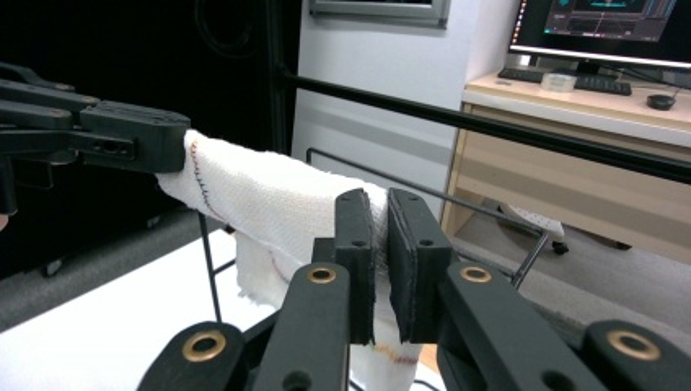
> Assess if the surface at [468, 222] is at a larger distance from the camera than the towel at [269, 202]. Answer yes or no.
yes
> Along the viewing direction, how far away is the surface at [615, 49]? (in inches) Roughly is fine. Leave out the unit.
51
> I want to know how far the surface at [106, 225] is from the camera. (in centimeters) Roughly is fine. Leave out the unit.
149
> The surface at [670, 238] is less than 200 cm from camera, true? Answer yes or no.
yes
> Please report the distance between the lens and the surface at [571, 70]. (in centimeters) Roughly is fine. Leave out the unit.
148
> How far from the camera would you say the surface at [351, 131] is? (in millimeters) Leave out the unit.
1670
